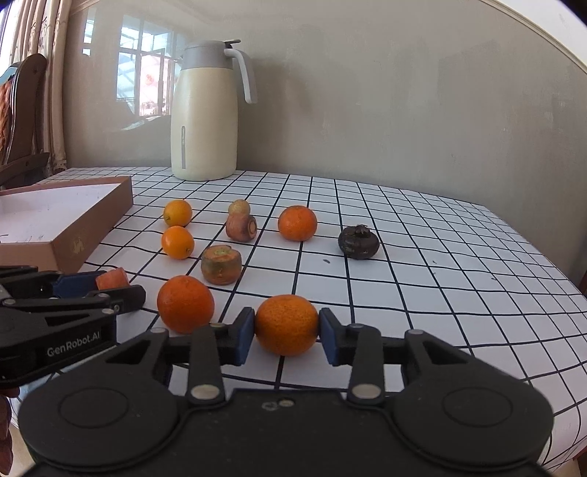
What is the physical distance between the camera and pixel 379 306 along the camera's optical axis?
214mm

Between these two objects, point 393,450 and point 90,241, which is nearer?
point 393,450

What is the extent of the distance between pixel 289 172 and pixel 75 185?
44.2 cm

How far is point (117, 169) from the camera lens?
58.2 cm

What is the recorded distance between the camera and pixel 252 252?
27.8cm

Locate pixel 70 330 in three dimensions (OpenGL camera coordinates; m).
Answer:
(-0.093, -0.035, -0.087)

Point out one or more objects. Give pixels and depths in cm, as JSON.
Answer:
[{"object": "orange", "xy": [287, 324], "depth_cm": 13.3}, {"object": "cream jug", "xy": [205, 109], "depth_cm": 43.0}, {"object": "dark purple fruit", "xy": [358, 241], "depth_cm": 26.9}]

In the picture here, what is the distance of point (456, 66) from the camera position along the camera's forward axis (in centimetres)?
42.5

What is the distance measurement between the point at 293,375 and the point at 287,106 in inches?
21.36

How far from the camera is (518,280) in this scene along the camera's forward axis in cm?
25.3

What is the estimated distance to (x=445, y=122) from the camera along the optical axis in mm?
493

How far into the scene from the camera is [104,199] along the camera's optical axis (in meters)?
0.271

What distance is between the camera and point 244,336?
11.0 centimetres

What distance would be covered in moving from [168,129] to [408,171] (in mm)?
579

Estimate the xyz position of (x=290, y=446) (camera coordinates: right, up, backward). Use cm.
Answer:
(0.1, -3.7, -4.2)

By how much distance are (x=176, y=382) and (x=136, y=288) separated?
81mm

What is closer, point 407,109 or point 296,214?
point 296,214

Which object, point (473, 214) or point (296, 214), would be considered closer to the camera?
point (296, 214)
